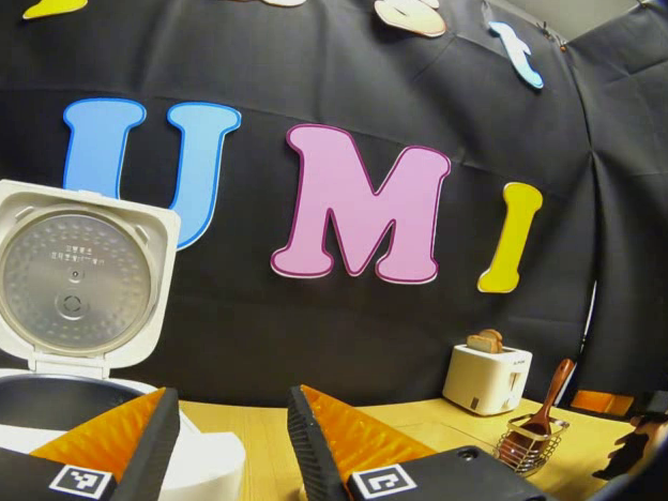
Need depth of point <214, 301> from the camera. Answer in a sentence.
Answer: Point <214, 301> appears at a camera distance of 0.572m.
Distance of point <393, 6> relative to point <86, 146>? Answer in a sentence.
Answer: Point <393, 6> lies at a distance from point <86, 146> of about 0.792m.
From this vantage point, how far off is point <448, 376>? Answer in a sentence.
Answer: From the viewpoint of this photo, point <448, 376> is 0.780m away.
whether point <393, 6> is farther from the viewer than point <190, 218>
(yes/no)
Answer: Yes
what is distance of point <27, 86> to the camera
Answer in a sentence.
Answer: The distance between the lens and point <27, 86> is 0.390m.
